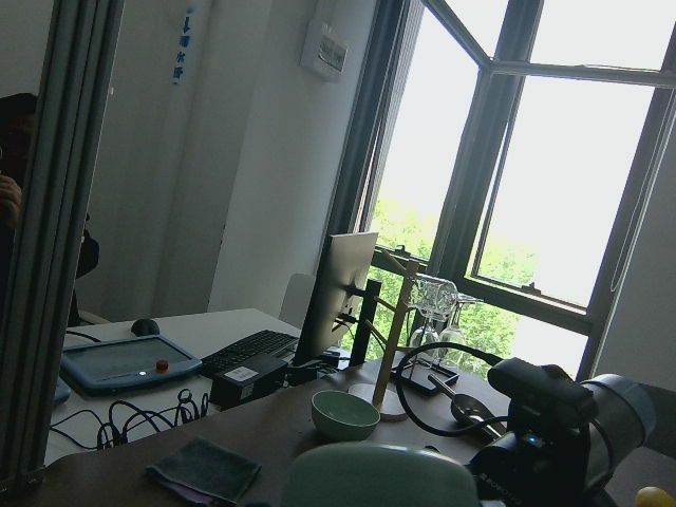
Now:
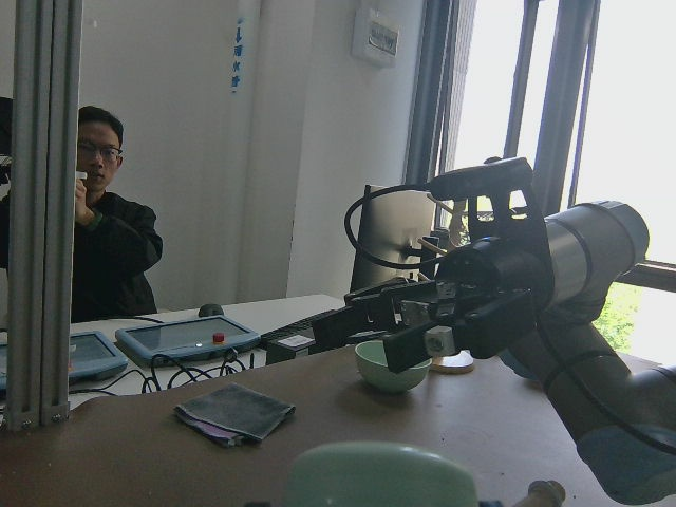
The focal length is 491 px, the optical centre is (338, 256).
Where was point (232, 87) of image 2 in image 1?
[174, 78]
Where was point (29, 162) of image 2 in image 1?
[36, 237]
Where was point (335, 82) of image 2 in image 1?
[281, 91]
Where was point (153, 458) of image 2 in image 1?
out of view
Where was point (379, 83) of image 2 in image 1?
[323, 96]
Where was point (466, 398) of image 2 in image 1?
hidden
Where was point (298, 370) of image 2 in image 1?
[254, 417]
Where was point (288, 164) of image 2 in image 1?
[226, 167]
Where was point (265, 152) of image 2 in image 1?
[202, 151]
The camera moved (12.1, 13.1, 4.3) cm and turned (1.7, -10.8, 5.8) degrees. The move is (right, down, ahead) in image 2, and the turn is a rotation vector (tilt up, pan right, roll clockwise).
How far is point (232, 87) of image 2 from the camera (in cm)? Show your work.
Match in image 1: (174, 78)
Lens distortion: small
Corrected for the turn = (174, 78) rotated by (-1.7, 10.8, -5.8) degrees = (258, 114)
Disparity in y = 114 − 87 = 27 px
Pixels from centre = 114 − 256 = -142 px
Depth = (focal length × move down − pixels from centre × move ahead) ÷ disparity = (491 × 13.1 − (-142) × 4.3) ÷ 27 = (6432.1 − (-610.6)) ÷ 27 = 7042.7 ÷ 27 = 260.8 cm
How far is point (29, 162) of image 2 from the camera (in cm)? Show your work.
Match in image 1: (36, 237)
Lens distortion: small
Corrected for the turn = (36, 237) rotated by (-1.7, 10.8, -5.8) degrees = (152, 276)
Disparity in x = 152 − 29 = 123 px
Pixels from centre = 152 − 338 = -186 px
Depth = (focal length × move right − pixels from centre × move ahead) ÷ disparity = (491 × 12.1 − (-186) × 4.3) ÷ 123 = (5941.1 − (-799.8)) ÷ 123 = 6740.9 ÷ 123 = 54.8 cm
